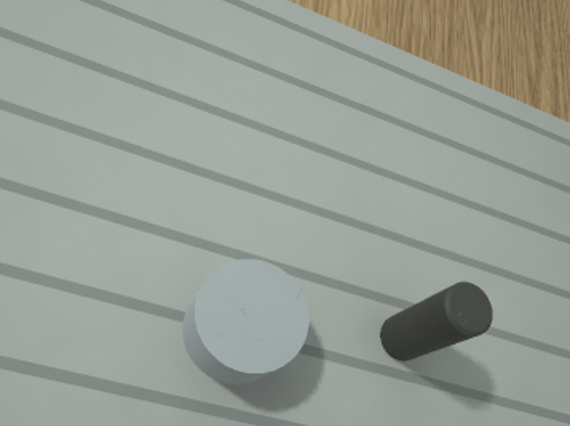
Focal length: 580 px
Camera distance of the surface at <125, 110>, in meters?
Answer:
0.247 m.
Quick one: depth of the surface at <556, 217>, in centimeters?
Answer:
30.4 cm.
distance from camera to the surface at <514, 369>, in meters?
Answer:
0.257 m.
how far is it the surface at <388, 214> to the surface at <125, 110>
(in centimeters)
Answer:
12.3 cm.
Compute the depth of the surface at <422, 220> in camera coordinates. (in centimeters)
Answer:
27.4 cm.
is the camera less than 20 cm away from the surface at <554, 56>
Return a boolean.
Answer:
False
